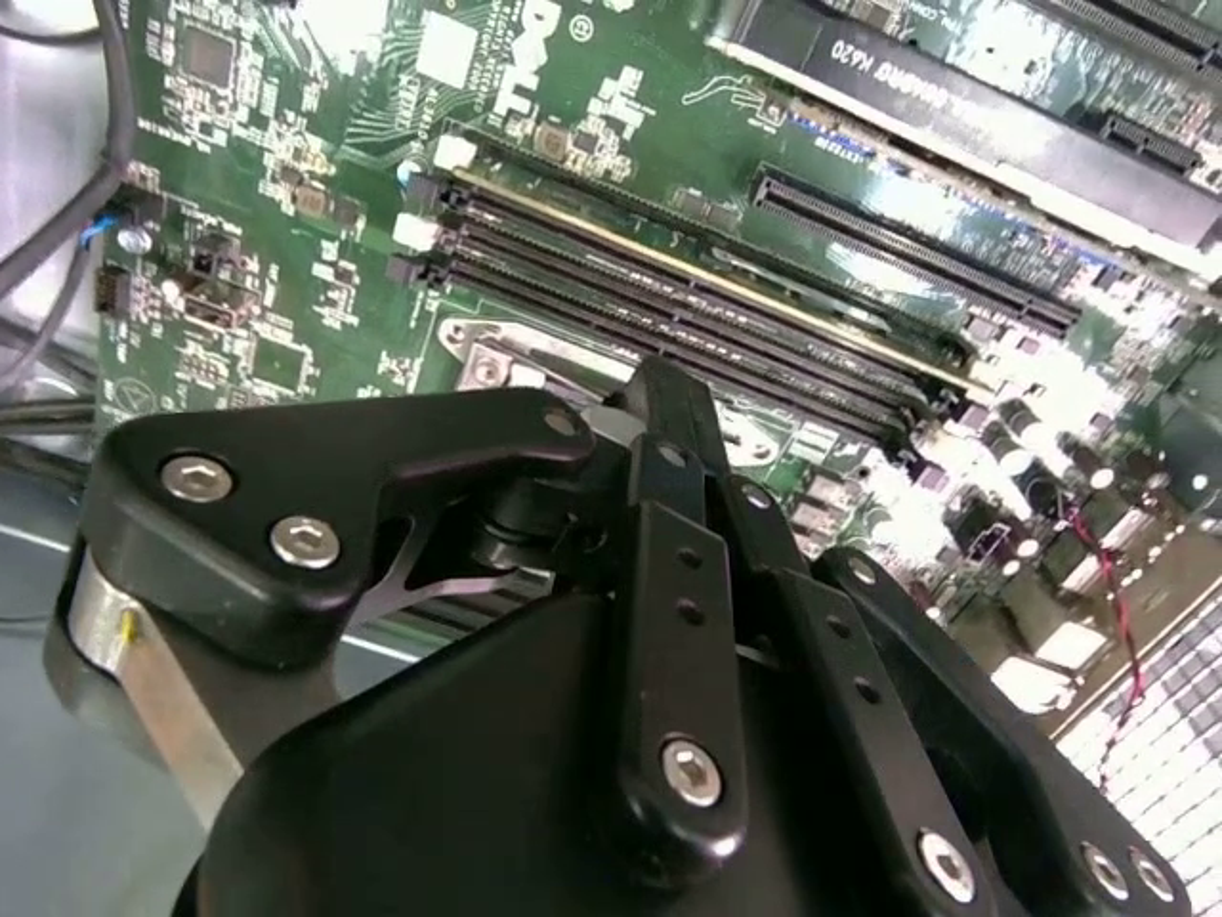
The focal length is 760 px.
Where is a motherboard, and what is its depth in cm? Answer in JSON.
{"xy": [388, 199], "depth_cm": 19.4}
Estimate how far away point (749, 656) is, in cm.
9.5
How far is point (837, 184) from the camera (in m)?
0.19
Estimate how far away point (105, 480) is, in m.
0.07
